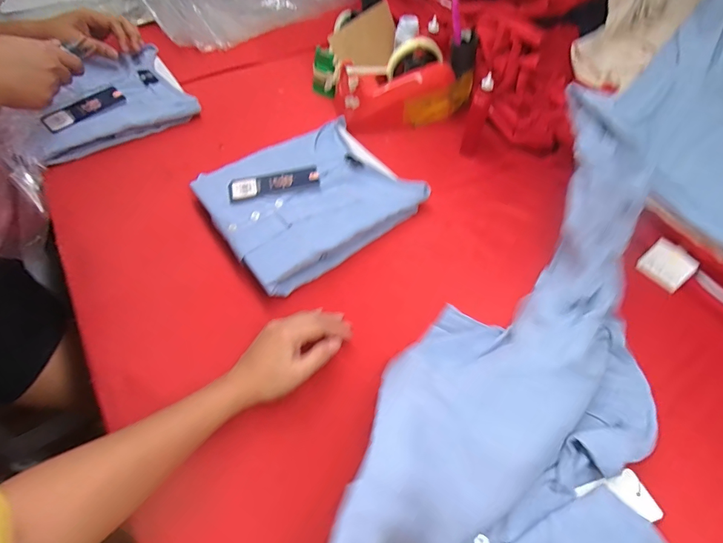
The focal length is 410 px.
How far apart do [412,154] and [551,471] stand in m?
0.47

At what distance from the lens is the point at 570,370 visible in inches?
16.84

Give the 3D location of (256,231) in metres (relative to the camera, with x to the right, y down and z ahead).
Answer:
(-0.132, -0.050, 0.520)

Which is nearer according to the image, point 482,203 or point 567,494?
point 567,494

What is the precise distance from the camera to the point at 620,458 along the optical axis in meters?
0.40

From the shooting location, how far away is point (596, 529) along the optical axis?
15.06 inches

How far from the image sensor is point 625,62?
560 millimetres

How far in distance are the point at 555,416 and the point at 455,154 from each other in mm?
422

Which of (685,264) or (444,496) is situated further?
(685,264)

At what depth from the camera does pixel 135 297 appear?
0.53 metres

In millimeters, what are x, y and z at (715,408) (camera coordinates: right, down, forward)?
(394, 153, 460)

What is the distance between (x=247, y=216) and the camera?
533 mm

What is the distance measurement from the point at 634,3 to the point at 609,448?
1.959 ft

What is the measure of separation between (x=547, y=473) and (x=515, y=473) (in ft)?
0.17

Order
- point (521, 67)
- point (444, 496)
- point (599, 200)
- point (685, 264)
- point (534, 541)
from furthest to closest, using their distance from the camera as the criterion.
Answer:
point (521, 67) → point (685, 264) → point (599, 200) → point (534, 541) → point (444, 496)

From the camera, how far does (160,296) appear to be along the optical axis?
54.2cm

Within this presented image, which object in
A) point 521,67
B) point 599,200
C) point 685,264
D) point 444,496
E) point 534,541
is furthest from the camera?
point 521,67

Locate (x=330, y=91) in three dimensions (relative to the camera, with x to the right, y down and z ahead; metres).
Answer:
(-0.051, -0.299, 0.688)

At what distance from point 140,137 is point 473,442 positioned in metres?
0.65

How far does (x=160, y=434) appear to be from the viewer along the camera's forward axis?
0.37 m

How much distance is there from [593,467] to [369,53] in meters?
0.67

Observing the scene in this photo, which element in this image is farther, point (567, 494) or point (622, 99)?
point (622, 99)

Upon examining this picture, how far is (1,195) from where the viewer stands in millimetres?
608
